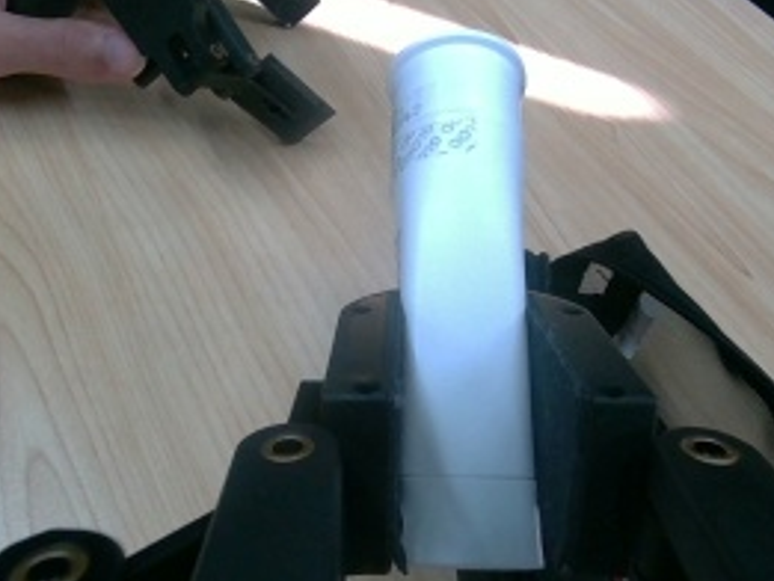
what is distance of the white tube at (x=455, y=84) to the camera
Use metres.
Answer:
0.121 m
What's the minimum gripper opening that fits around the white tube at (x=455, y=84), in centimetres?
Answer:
1.9 cm
